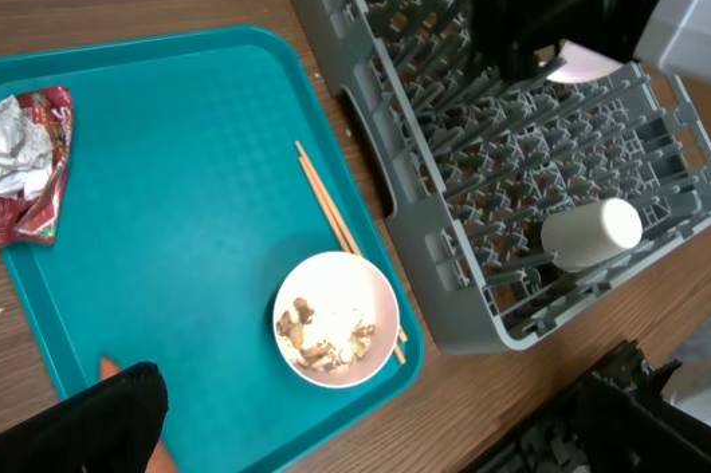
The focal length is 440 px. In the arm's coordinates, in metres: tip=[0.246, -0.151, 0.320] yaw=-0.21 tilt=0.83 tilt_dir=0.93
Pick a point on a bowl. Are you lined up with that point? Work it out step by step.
Bowl: at (340, 283)
Going straight down, the gripper lands at: (213, 362)
Offset right in the image ≈ 0.108 m
Offset up in the image ≈ 0.076 m
Image right, in the arm's axes = (cos(yaw), sin(yaw)) = (cos(-0.21), sin(-0.21)) = (0.978, -0.208)
Image up, in the arm's axes = (-sin(yaw), cos(yaw)) = (0.208, 0.978)
Move = offset right * image right + offset up * image up = 0.108 * (0.978, -0.208) + 0.076 * (0.208, 0.978) = (0.121, 0.052) m
New position = tip + move = (0.246, -0.151) + (0.121, 0.052) = (0.367, -0.099) m
Distance to move = sqrt(0.121^2 + 0.052^2) = 0.132 m
Lined up (within 0.02 m)? 0.132 >= 0.02, so no
